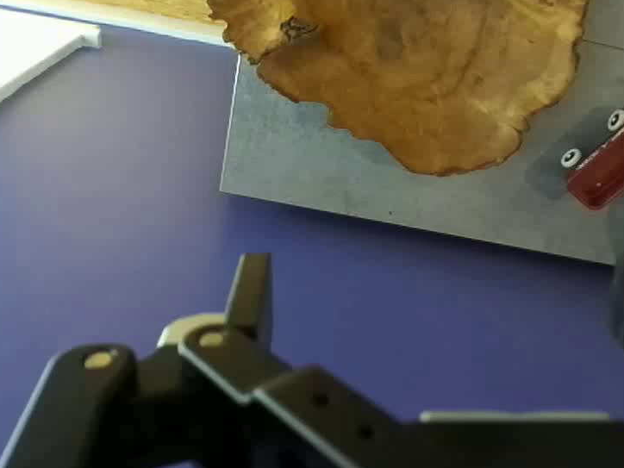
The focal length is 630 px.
1. Checking: how far is the spot at pixel [556, 210] from my camera right now in meters? A rough figure will do. Number only.
0.66
2. Tell me the distance from the viewpoint to the wooden plate @ [414, 58]. [meters] A rough figure will do. Number only.
0.56
3. distance camera the spot at pixel [307, 58]
[meters] A rough figure will do. Number only.
0.54
4. Compared with the spot at pixel [139, 11], is the red toy wagon @ [621, 160] closer to the camera? Write 1 for yes and 0 for no.
1
5. distance camera the spot at pixel [158, 233]
[meters] A rough figure will do. Number only.
0.65
6. For the log: distance between the spot at pixel [1, 204] and the red toy wagon @ [621, 160] in meters? A rough figure will do. Number only.
0.61
7. What's nearer the camera in this picture, the spot at pixel [92, 66] or the spot at pixel [1, 204]?
spot at pixel [1, 204]
